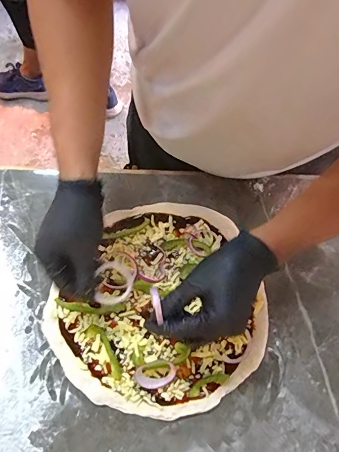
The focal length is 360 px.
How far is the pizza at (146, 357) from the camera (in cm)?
51.0
